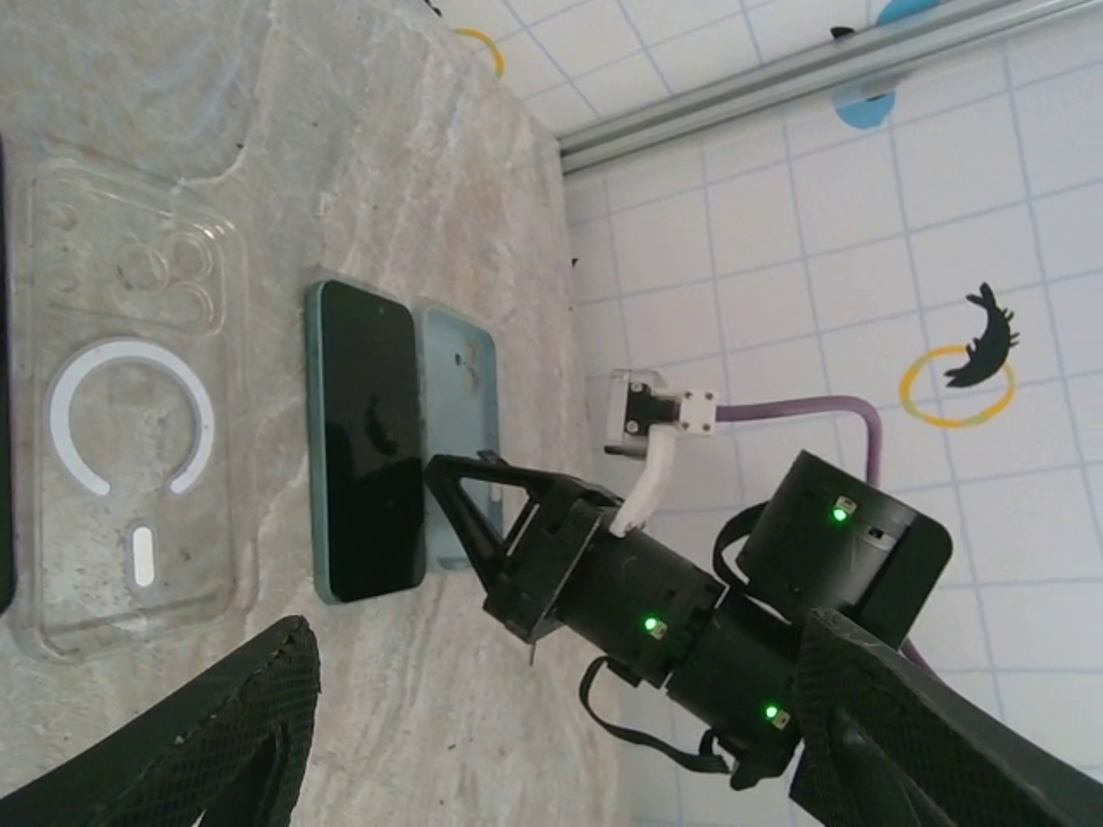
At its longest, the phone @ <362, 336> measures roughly fifteen centimetres.
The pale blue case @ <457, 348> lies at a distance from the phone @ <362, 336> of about ten centimetres.
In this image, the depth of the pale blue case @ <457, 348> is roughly forty-two centimetres.
